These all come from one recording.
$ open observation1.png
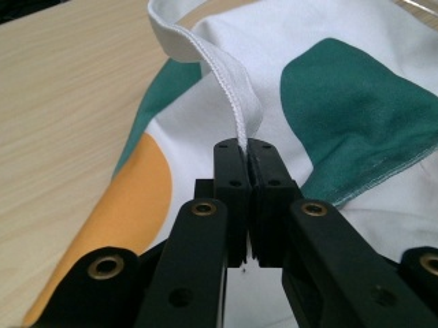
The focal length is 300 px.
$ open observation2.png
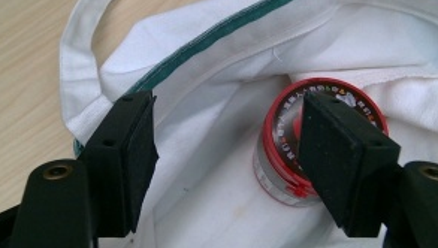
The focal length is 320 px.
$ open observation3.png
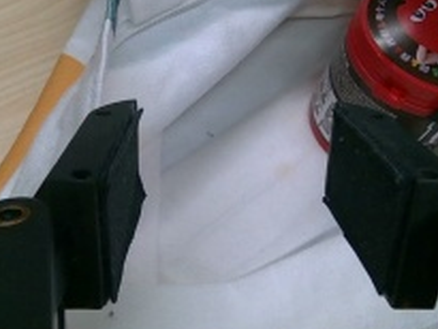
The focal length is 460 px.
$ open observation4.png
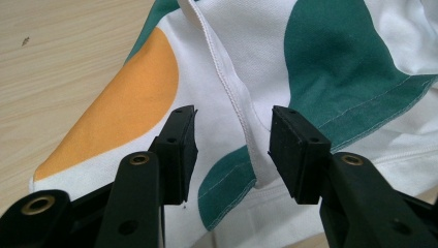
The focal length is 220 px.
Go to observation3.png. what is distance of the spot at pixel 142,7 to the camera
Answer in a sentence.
Along the camera's viewing axis, the spot at pixel 142,7 is 16.4 centimeters out.

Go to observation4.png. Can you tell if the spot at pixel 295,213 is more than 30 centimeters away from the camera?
no

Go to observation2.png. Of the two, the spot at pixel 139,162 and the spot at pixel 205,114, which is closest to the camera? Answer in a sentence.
Of the spot at pixel 139,162 and the spot at pixel 205,114, the camera is closer to the spot at pixel 139,162.

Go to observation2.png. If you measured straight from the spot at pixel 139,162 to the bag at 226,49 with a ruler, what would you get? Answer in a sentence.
In the real scene, the spot at pixel 139,162 and the bag at 226,49 are separated by 11.1 centimeters, point to point.

